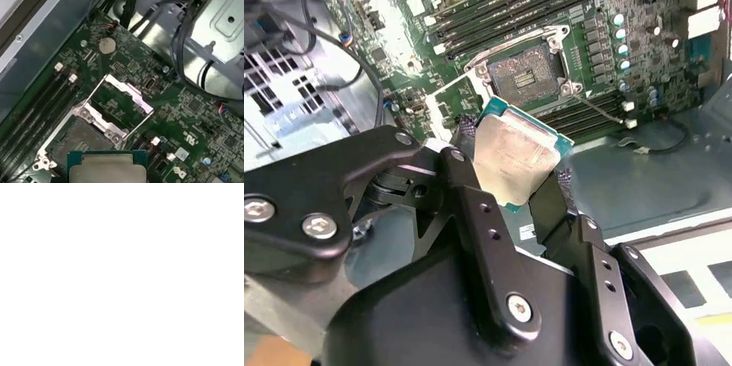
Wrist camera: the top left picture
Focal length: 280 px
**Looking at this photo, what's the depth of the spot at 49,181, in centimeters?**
32.1 cm.

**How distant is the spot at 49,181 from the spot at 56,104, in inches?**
3.4 in.

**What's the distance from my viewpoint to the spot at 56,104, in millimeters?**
323 mm.

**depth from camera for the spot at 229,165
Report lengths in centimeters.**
34.4 cm.

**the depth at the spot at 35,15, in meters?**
0.177 m.

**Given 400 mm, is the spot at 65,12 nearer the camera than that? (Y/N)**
Y.

